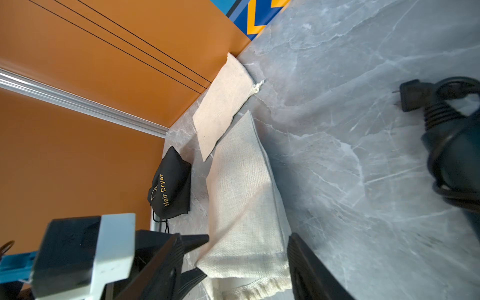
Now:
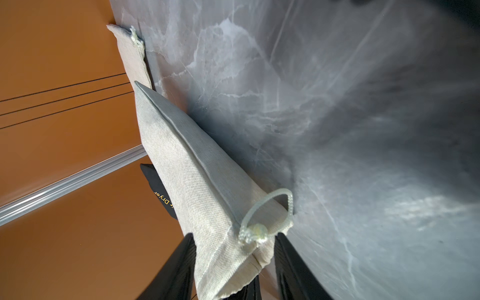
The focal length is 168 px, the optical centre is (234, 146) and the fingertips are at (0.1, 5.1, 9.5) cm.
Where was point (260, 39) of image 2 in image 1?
[365, 170]
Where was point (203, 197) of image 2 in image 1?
[268, 218]
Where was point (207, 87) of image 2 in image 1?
[298, 156]
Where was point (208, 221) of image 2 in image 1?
[262, 233]
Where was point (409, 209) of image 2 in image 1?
out of view
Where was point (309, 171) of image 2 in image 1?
[349, 254]
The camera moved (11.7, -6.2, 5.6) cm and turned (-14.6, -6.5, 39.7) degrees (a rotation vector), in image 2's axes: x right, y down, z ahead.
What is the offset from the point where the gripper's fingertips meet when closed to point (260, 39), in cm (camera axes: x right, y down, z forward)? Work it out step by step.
In image 1: (365, 170)
Lens distortion: small
Corrected for the turn = (365, 170) rotated by (14.6, 6.5, -39.7) degrees = (375, 18)
Disparity in x = 375 - 260 = 115 px
Pixels from centre = 375 - 234 = 141 px
Depth = (focal length × move right - pixels from centre × move ahead) / disparity = (168 × 11.7 - 141 × 5.6) / 115 = (1965.6 - 789.6) / 115 = 1176 / 115 = 10.2 cm
Right of the camera ≈ 1.6 cm
Down from the camera ≈ -6.0 cm
Offset = (right, down, depth) - fingertips = (1.6, -6.0, 10.2) - (0.1, 5.1, 9.5) = (1.5, -11.1, 0.7) cm
Between the fingers? no
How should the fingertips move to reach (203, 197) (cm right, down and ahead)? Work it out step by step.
In image 1: (268, 218)
Lens distortion: small
Corrected for the turn = (268, 218) rotated by (14.6, 6.5, -39.7) degrees = (309, 133)
Disparity in x = 309 - 203 = 106 px
Pixels from centre = 309 - 234 = 75 px
Depth = (focal length × move right - pixels from centre × move ahead) / disparity = (168 × 11.7 - 75 × 5.6) / 106 = (1965.6 - 420) / 106 = 1545.6 / 106 = 14.6 cm
Right of the camera ≈ -2.7 cm
Down from the camera ≈ 4.2 cm
Offset = (right, down, depth) - fingertips = (-2.7, 4.2, 14.6) - (0.1, 5.1, 9.5) = (-2.8, -0.9, 5.1) cm
Between the fingers? no
